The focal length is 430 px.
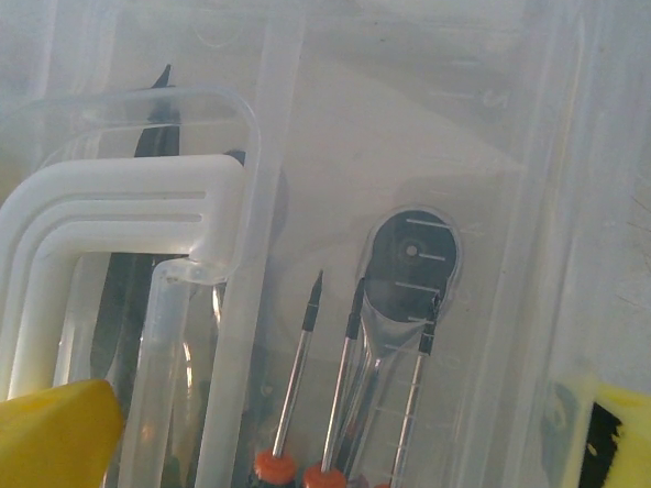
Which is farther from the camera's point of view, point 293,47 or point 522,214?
point 293,47

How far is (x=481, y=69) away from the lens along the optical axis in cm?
18.2

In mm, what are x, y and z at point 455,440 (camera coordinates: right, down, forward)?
(55, 83, 182)

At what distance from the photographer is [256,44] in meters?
0.205

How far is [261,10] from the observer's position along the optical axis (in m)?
0.205

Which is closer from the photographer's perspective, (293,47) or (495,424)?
(495,424)

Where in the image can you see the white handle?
(97, 211)

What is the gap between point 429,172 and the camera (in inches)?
7.33

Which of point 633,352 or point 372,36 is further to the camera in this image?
point 372,36

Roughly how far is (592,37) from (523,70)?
28mm

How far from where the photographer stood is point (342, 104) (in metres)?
0.196

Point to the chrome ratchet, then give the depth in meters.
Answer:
(414,263), 0.185 meters

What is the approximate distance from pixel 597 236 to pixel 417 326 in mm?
80

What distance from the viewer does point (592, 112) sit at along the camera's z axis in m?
0.172

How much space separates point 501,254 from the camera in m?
0.180

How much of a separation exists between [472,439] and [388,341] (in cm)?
5.3

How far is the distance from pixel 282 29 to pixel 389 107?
65 mm

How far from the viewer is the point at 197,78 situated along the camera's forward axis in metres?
0.212

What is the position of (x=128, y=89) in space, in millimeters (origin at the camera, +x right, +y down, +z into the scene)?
(-102, -80, 219)
